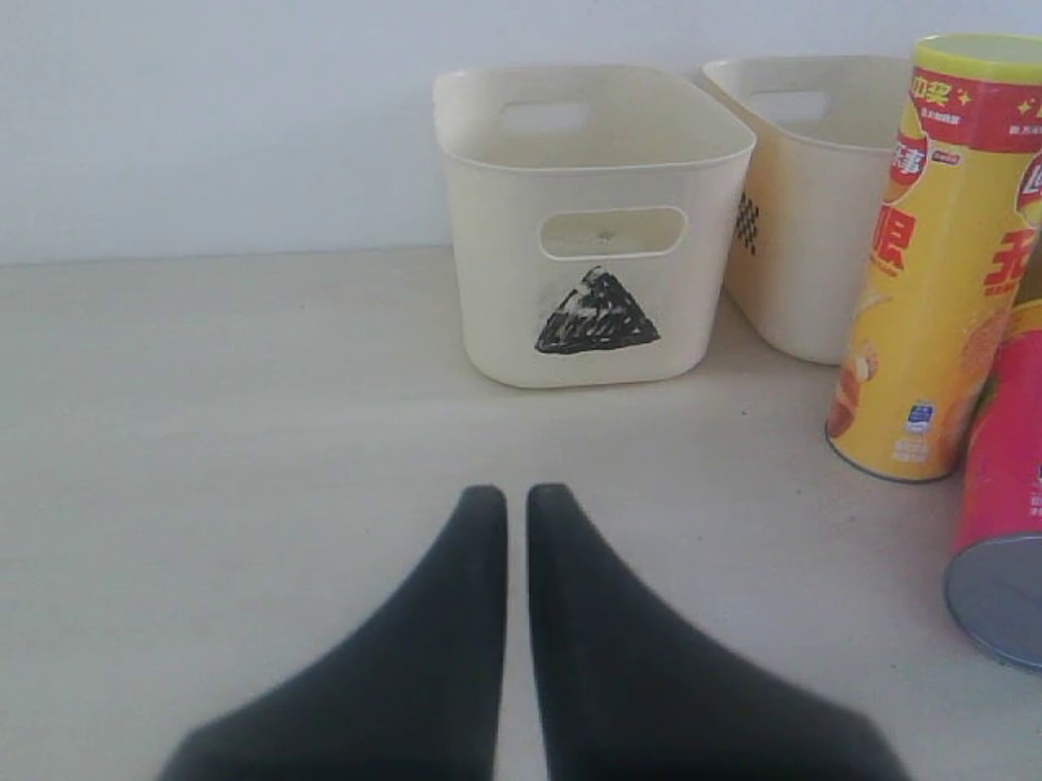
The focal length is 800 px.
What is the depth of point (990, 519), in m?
0.302
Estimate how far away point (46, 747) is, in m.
0.289
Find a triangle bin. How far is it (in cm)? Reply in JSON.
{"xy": [588, 196], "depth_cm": 40.9}
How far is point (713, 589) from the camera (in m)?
0.352
